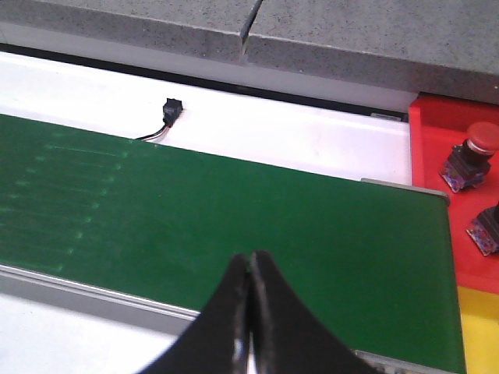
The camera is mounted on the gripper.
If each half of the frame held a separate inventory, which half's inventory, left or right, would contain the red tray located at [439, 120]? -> right
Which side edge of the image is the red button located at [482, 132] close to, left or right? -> right
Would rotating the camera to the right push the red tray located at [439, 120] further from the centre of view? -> no
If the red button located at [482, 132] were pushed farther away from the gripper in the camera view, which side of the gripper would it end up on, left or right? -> right
